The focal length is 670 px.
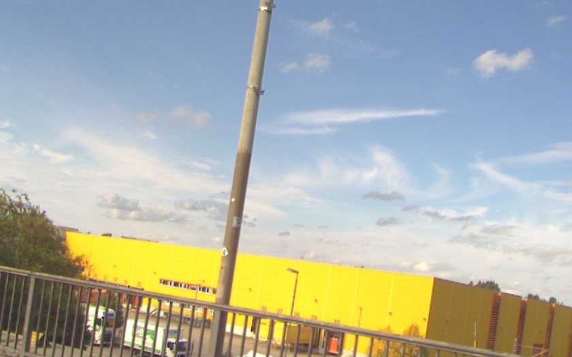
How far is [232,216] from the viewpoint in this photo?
21.0 ft

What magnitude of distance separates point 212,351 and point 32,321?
233cm

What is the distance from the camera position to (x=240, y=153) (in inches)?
256

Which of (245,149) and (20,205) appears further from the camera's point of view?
(20,205)

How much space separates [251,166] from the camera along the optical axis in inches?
256

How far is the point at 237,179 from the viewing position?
6451mm

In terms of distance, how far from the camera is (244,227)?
645 centimetres

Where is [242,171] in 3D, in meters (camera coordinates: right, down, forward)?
(-0.41, -0.05, 6.47)

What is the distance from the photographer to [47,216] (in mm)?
41985

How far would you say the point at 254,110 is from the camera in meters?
6.56

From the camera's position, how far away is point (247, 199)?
660cm

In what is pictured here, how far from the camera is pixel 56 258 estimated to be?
39.3m

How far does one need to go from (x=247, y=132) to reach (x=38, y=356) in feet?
10.5

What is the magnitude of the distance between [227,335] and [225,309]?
1.57ft

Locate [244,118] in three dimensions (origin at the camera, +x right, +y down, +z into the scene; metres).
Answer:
(-0.40, -0.54, 6.58)

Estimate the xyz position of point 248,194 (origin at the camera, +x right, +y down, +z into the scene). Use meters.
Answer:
(-0.36, 0.16, 6.50)

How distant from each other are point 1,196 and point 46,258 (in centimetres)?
788

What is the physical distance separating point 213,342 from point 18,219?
39804mm

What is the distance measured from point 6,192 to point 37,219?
4.31 meters
